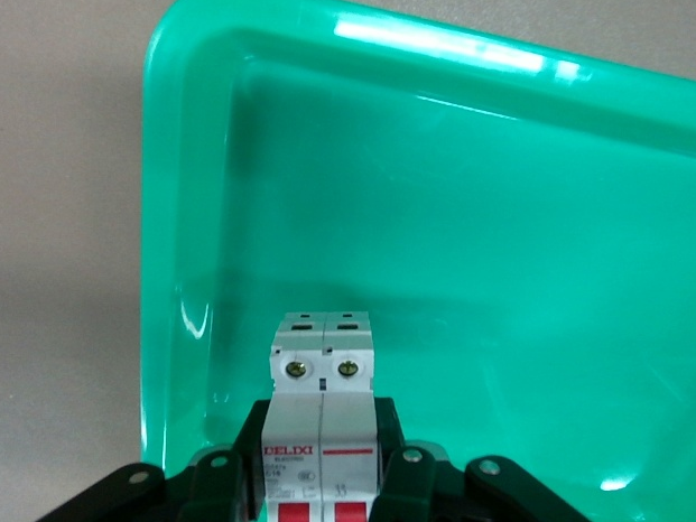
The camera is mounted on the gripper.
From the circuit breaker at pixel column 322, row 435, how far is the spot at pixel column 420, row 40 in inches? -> 5.1
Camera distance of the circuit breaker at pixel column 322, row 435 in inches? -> 5.2
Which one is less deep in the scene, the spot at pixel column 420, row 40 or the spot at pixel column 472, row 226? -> spot at pixel column 420, row 40
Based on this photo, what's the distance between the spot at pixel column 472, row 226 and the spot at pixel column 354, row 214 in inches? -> 2.1
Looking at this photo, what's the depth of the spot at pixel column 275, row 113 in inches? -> 7.2
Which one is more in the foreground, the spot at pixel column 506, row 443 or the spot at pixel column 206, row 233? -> spot at pixel column 206, row 233
